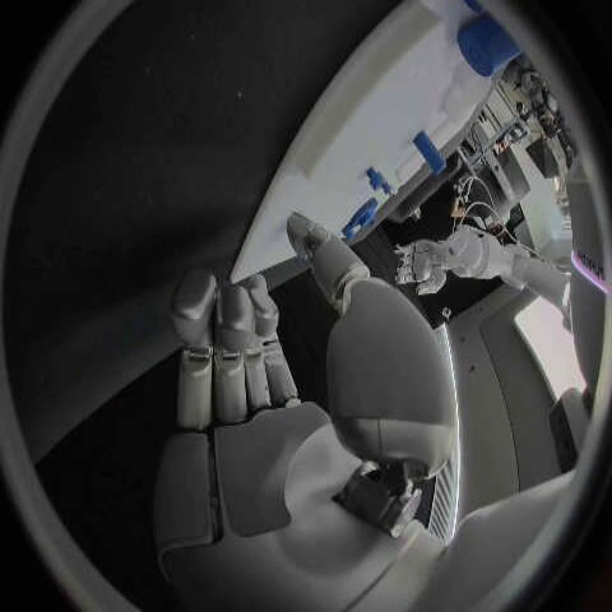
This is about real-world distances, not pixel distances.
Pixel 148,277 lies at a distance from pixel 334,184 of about 13.5 cm.
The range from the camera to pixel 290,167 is 9.3 cm.
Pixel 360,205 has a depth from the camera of 25.5 cm.
